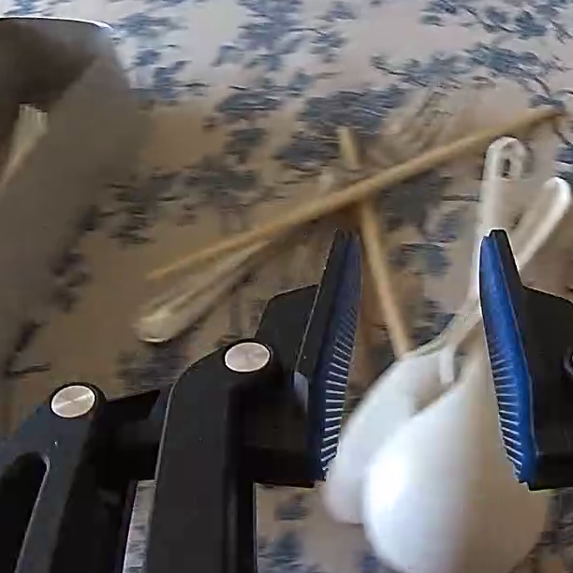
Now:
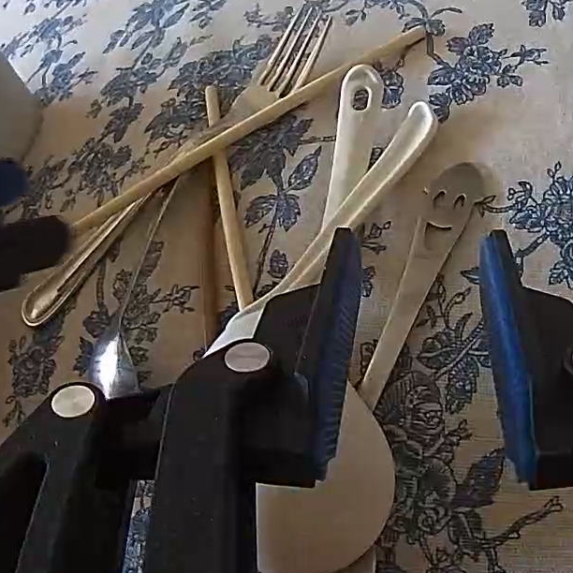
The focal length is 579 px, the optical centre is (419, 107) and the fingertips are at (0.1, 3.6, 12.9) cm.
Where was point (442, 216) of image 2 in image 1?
out of view
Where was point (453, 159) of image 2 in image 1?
out of view
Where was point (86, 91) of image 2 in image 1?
[196, 103]
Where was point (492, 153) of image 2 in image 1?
out of view
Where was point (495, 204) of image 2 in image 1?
out of view
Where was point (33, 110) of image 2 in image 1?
[137, 111]
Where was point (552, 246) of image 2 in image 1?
out of view
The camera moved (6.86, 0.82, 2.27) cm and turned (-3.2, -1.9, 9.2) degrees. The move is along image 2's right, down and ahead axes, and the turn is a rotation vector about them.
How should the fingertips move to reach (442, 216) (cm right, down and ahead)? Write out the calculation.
Match in image 1: out of view, so can't triangulate
Depth ≈ 18.5 cm
Right of the camera = (x - centre x) · depth / focal length = (442 - 419) · 18.5 / 579 = 0.7 cm
Down from the camera = (y - centre y) · depth / focal length = (216 - 107) · 18.5 / 579 = 3.5 cm
From the fingertips = (right, down, depth) - fingertips = (0.7, 3.5, 18.5) - (0.1, 3.6, 12.9) = (0.6, -0.1, 5.6) cm
Would closing now pinch that exact spot? no
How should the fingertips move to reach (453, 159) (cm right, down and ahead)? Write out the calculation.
Match in image 1: out of view, so can't triangulate
Depth ≈ 20.2 cm
Right of the camera = (x - centre x) · depth / focal length = (453 - 419) · 20.2 / 579 = 1.2 cm
Down from the camera = (y - centre y) · depth / focal length = (159 - 107) · 20.2 / 579 = 1.8 cm
From the fingertips = (right, down, depth) - fingertips = (1.2, 1.8, 20.2) - (0.1, 3.6, 12.9) = (1.1, -1.8, 7.3) cm
Would closing now pinch that exact spot? no
